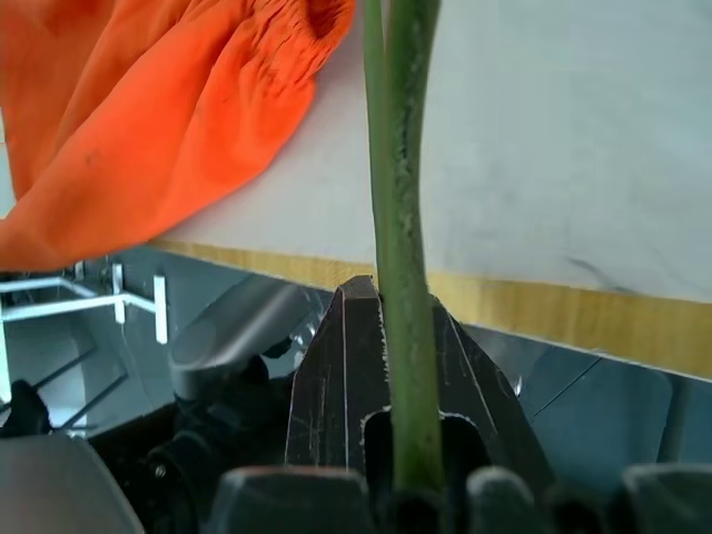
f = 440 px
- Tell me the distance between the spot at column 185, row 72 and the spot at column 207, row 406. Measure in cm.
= 29.8
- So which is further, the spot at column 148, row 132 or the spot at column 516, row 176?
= spot at column 148, row 132
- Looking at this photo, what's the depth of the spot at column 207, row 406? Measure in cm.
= 38.5
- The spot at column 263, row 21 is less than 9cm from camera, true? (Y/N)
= N
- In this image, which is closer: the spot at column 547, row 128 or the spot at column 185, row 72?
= spot at column 547, row 128
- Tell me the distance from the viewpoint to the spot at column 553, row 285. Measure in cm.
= 12.2
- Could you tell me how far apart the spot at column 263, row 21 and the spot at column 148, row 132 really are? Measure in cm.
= 7.9
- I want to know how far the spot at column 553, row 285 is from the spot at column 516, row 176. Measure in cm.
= 3.3
